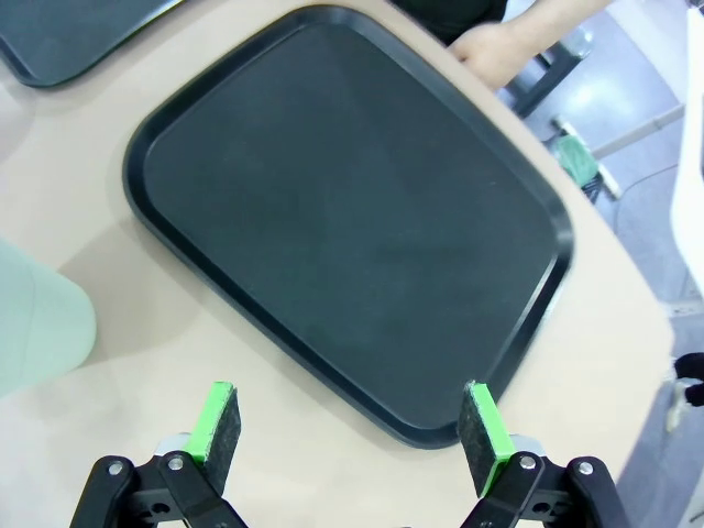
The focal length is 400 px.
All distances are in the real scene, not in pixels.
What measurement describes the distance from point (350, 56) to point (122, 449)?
361 millimetres

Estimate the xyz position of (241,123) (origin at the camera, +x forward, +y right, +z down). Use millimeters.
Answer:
(277, -84, -113)

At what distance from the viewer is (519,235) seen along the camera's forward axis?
332 millimetres

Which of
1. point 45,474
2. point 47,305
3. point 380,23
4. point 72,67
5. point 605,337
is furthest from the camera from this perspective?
point 605,337

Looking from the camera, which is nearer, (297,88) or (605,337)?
(297,88)

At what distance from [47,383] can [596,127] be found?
218.5cm

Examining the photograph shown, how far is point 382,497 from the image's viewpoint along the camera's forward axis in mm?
269

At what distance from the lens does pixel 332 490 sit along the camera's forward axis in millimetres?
260

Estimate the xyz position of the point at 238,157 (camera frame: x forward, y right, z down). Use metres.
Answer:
(0.273, -0.084, -0.084)

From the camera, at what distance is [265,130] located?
0.282 m

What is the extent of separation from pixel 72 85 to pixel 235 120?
0.513 ft

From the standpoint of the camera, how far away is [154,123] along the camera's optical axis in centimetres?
25.2

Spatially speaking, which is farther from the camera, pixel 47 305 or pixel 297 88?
pixel 297 88

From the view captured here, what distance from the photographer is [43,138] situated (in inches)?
9.23

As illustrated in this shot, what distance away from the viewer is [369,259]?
0.949ft

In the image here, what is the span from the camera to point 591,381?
340 millimetres

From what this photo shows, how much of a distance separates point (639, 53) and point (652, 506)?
297.3 centimetres

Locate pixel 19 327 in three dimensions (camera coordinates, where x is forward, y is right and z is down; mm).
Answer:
(118, -135, 22)

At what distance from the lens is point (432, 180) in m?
0.314

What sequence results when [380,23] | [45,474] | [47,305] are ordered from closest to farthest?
[47,305] < [45,474] < [380,23]

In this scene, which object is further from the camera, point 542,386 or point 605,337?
point 605,337

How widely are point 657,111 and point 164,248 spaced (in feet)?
9.510

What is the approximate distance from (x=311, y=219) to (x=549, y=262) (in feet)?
0.726
